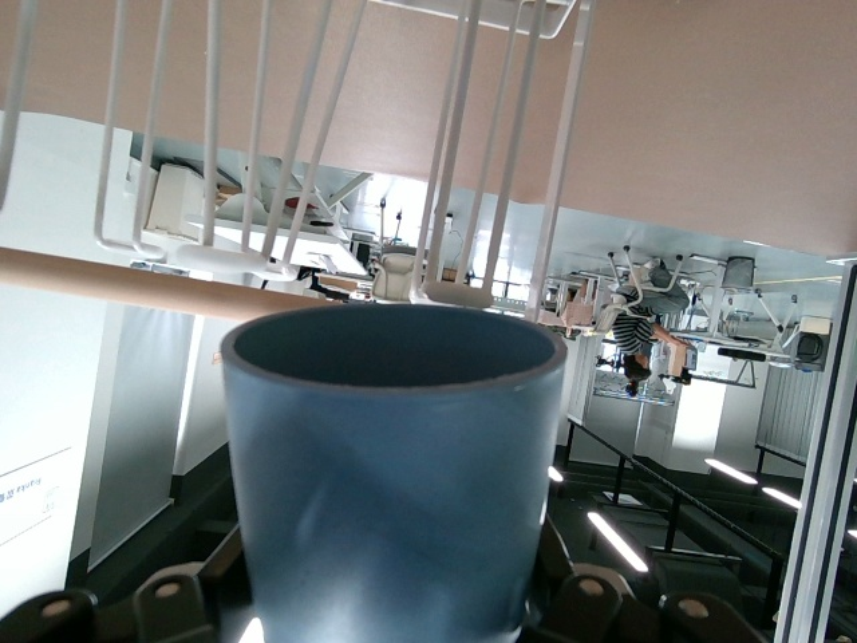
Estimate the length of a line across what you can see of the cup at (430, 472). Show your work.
Real size ≈ 6.5 cm
Edge pixels: (233, 472), (547, 472)
Apparent size = 547 − 233 = 314 px
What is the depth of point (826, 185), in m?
0.43
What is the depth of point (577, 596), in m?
0.10
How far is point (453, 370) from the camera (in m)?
0.15
